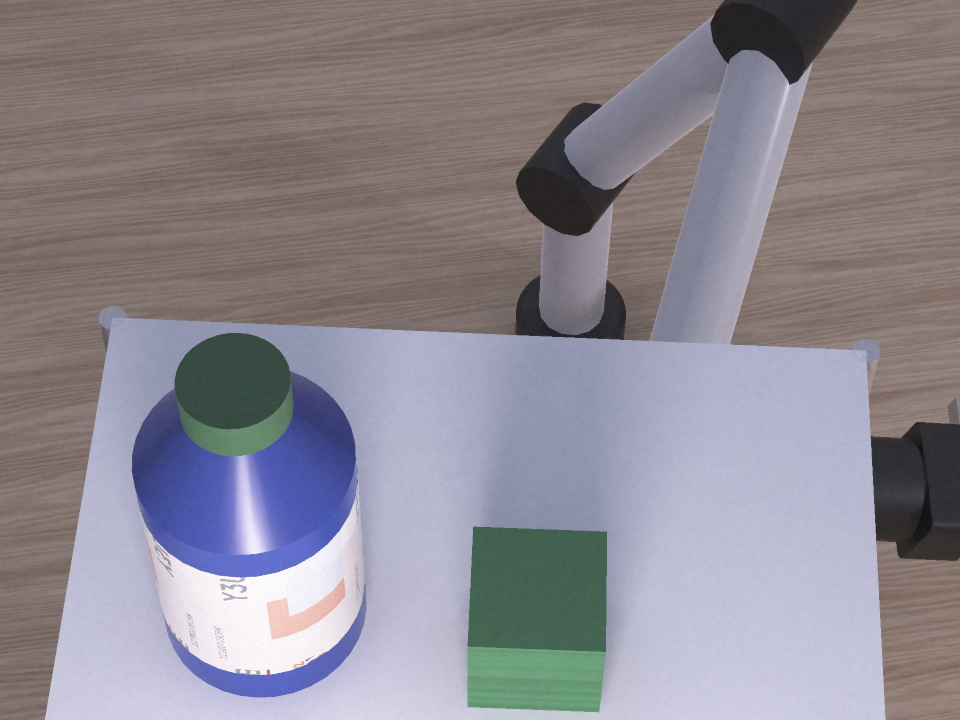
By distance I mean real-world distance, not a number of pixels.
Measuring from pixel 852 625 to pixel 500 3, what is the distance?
1.02m

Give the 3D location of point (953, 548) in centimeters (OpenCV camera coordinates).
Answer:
(25.5, 10.1, 126.0)

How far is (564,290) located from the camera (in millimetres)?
1423

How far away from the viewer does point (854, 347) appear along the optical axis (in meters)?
0.76

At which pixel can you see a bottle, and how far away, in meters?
(252, 519), 0.616 meters

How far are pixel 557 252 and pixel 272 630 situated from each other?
760mm

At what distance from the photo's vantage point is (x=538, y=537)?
0.68m

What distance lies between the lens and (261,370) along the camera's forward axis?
23.90 inches

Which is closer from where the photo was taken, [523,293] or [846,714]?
[846,714]

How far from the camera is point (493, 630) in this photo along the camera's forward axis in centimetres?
66.0

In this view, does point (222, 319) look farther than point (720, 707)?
Yes

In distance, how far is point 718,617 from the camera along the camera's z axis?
2.317ft

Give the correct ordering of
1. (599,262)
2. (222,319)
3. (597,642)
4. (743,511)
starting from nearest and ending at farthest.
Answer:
(597,642) → (743,511) → (599,262) → (222,319)

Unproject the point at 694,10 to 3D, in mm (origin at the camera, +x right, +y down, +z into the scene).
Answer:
(152, -248, 1660)

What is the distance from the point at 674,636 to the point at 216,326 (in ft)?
0.60

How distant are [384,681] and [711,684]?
0.318 ft

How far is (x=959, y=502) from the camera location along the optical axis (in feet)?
4.08

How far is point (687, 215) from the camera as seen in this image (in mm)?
1187
